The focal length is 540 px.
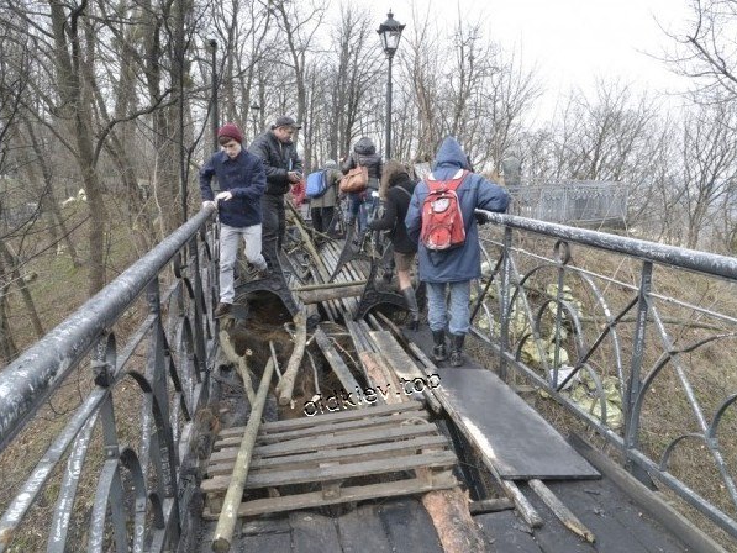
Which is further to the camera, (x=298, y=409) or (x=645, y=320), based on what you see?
(x=298, y=409)

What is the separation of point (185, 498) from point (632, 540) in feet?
6.26

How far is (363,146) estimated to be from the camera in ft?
25.2

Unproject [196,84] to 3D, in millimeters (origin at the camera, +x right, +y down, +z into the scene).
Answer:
(-3803, -4252, 11844)

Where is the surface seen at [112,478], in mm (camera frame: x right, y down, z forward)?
(-694, 548, 1450)

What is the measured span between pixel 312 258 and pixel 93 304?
6.84 m

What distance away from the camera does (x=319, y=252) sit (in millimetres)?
9034

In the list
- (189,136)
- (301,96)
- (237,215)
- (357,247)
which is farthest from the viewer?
(301,96)

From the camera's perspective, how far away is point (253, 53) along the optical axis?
55.1 ft

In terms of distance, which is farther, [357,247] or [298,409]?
[357,247]

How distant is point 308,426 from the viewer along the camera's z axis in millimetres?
3004

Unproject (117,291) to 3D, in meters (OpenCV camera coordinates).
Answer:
(-0.72, 0.04, 1.53)

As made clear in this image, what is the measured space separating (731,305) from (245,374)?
9991mm

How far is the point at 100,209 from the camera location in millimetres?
9954

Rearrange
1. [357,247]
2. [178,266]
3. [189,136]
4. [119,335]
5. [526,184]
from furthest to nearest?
[526,184] > [189,136] > [119,335] > [357,247] > [178,266]

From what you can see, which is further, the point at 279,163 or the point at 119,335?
the point at 119,335

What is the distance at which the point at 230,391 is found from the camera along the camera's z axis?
384cm

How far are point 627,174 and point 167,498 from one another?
71.3ft

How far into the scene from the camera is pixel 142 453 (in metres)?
1.79

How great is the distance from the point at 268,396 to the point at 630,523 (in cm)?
235

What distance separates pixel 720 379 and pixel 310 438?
25.5 feet

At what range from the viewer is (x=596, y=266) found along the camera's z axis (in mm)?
10104

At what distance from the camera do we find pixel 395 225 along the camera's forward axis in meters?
5.12
